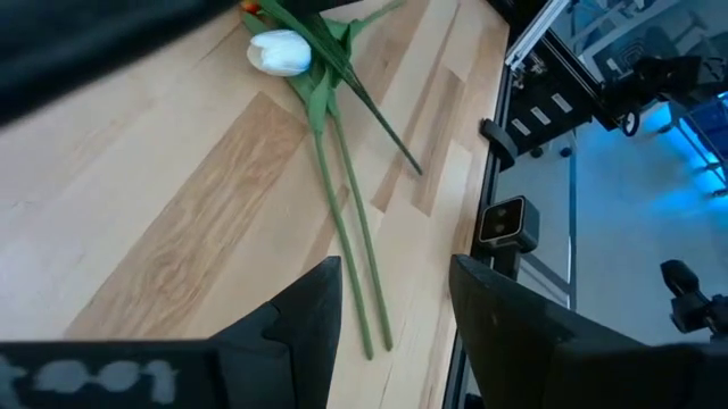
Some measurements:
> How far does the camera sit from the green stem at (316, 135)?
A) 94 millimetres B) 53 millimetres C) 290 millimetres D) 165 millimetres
C)
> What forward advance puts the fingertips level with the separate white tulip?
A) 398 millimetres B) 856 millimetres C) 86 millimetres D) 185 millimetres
D)
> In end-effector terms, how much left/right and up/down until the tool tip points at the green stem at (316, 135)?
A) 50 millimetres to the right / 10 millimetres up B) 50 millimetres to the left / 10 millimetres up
B)
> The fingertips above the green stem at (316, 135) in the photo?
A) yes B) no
B)
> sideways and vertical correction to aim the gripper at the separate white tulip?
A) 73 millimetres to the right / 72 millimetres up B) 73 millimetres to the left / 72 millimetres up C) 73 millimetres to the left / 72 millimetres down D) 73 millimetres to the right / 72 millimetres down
B)
